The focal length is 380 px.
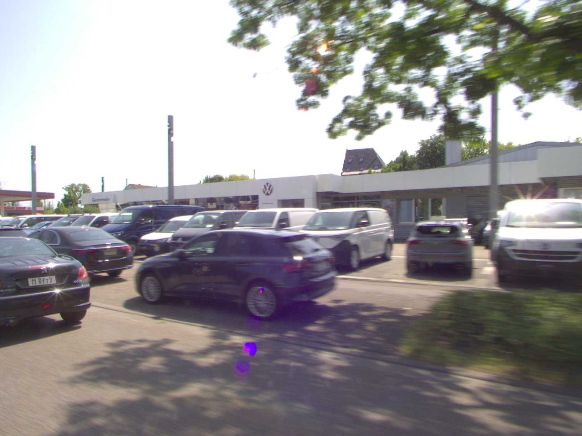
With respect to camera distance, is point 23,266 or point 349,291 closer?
point 23,266

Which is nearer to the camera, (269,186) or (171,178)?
(171,178)

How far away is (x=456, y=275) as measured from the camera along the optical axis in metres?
10.7

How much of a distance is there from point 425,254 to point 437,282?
920 mm

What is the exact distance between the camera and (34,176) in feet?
99.7

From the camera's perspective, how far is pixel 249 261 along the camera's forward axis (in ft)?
20.5

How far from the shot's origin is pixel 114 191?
1496 inches

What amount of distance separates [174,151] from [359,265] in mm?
14038

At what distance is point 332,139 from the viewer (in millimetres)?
9077

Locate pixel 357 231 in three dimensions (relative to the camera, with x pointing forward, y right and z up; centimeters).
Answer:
(1185, 204, -40)

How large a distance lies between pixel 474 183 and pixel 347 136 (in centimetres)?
1626

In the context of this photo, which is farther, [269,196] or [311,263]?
[269,196]

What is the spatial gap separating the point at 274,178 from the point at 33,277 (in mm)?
22929

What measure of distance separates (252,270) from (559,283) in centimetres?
780

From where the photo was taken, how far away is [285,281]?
19.5 ft

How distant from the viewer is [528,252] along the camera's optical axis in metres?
8.68

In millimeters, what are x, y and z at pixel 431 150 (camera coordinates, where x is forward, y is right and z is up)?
(66948, 24285, 11266)

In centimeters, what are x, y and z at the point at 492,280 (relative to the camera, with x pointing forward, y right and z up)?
(982, 509, -153)

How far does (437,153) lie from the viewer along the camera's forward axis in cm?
6636

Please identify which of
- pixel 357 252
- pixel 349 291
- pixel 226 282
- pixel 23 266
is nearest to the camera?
pixel 23 266

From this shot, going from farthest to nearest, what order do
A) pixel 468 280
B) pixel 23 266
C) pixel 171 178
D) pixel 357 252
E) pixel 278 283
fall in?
pixel 171 178 > pixel 357 252 > pixel 468 280 > pixel 278 283 > pixel 23 266

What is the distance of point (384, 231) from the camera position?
13.7 metres

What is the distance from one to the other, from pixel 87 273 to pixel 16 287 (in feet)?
2.88
